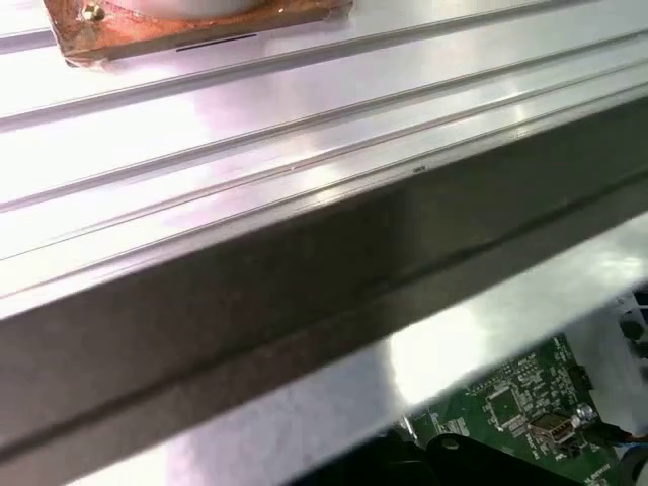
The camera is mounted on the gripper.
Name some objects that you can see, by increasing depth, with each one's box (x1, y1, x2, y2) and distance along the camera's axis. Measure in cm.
- copper block: [44, 0, 352, 66], 19.5 cm
- green circuit board: [410, 336, 619, 486], 19.7 cm

